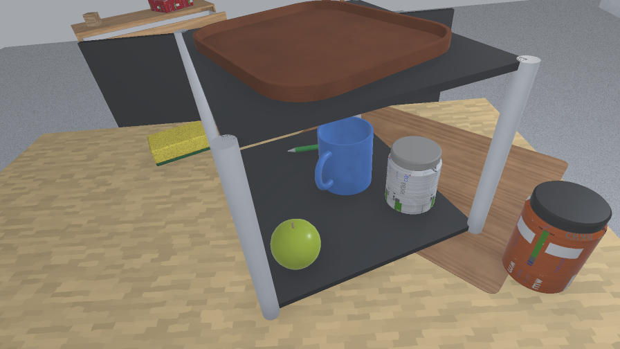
Could you figure out which of the mug at (346, 159) and the jar at (555, 235) is farther away? Answer: The mug, it's more distant.
Okay, point (245, 168) versus the tray at (320, 48): which one's closer to the camera? Answer: Looks like the tray at (320, 48).
distance from camera to the sponge at (178, 142) (millimetres)? Answer: Around 674 millimetres.
Say whether point (589, 179) sits closer to the lens than point (585, 276) does. Yes or no? Answer: no
Work out how far point (390, 164) is from the camera's viewpoint. Report lengths in millimetres. Answer: The depth is 481 millimetres.
Can you estimate how far the tray at (320, 48) is from the jar at (555, 235) (millimetres)? Answer: I'd say 326 millimetres.
Estimate the real-world distance between the mug at (346, 159) and the sponge at (178, 142). Report lengths in millimetres. Answer: Looks like 359 millimetres.
How much distance separates the camera from point (31, 319) (millimetres)? Answer: Maybe 433 millimetres.
